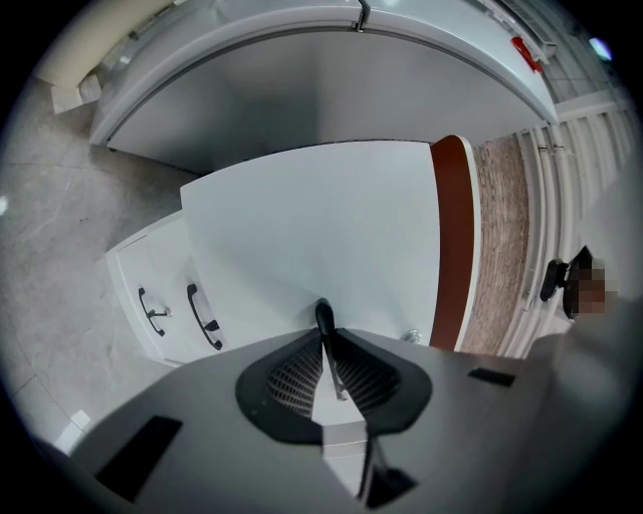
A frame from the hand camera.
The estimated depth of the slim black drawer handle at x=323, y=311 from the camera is 108 mm.
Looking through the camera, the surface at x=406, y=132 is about 487 mm away.
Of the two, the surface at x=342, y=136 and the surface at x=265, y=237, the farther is the surface at x=342, y=136.
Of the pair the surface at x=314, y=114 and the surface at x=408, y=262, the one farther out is the surface at x=314, y=114.
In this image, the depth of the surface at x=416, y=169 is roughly 103 mm.
